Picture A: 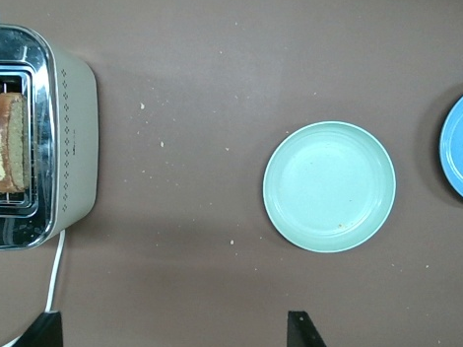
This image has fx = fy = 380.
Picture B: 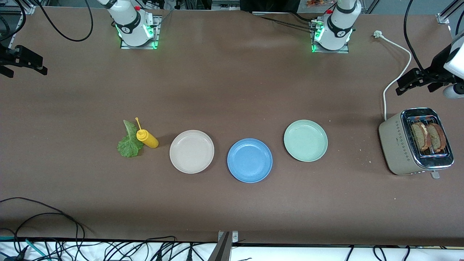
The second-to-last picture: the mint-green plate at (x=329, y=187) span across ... 19.8 centimeters.
